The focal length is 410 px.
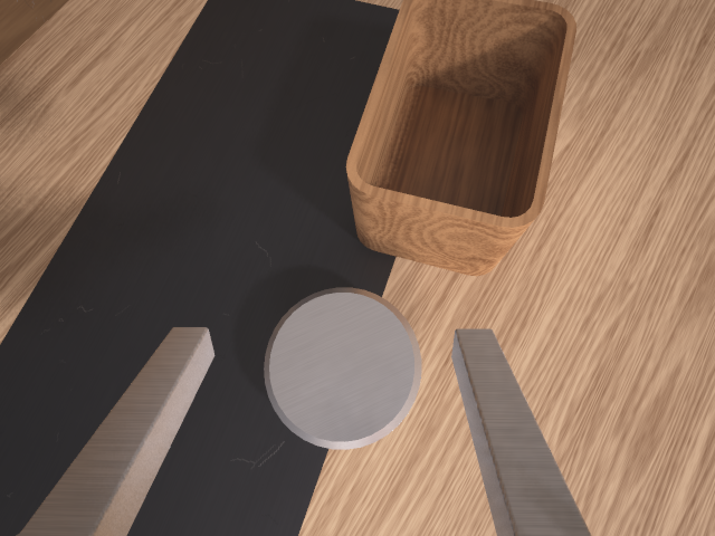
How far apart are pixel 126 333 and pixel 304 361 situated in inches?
5.12

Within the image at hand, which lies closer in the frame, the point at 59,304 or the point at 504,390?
the point at 504,390

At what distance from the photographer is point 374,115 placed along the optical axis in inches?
8.54

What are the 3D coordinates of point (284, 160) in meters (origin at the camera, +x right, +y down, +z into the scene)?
(-0.053, -0.078, 0.297)

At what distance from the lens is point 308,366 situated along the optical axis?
216 millimetres

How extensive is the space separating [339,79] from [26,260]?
26.0 centimetres

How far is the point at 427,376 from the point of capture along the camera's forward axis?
0.24 m

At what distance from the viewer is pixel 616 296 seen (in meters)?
0.25

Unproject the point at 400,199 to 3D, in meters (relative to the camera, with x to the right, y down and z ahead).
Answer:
(0.021, -0.033, 0.195)

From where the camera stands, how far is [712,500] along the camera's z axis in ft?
0.71

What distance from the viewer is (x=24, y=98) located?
0.33 metres

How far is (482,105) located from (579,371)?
0.629 feet

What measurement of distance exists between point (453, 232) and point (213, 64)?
0.25 meters

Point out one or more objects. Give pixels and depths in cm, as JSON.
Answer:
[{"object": "bin", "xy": [460, 130], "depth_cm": 29.2}, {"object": "can", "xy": [342, 369], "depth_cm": 21.5}]

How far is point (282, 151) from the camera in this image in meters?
0.30

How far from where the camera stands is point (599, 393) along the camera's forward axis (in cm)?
23.6

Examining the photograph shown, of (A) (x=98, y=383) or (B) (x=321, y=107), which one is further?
(B) (x=321, y=107)

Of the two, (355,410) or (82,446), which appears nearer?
(355,410)
